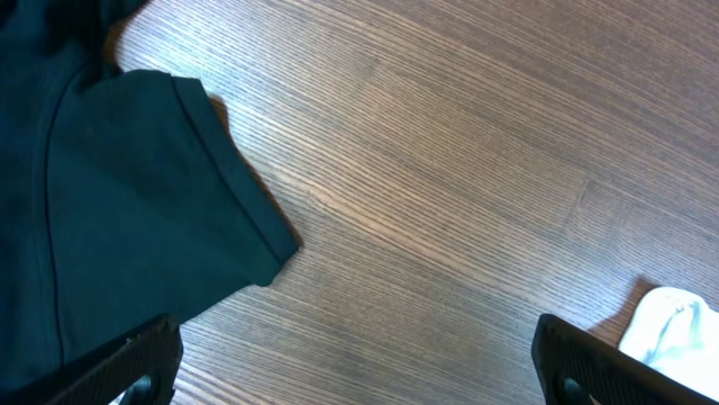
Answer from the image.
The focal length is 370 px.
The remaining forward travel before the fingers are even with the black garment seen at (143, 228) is 11.0 centimeters.
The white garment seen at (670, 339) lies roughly 28.1 centimeters from the fingertips.
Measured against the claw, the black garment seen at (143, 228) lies left.
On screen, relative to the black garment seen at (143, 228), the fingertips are lower.
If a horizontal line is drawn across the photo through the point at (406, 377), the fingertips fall above it.
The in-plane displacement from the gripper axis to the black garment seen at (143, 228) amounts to 12.4 centimeters left and 3.3 centimeters down.
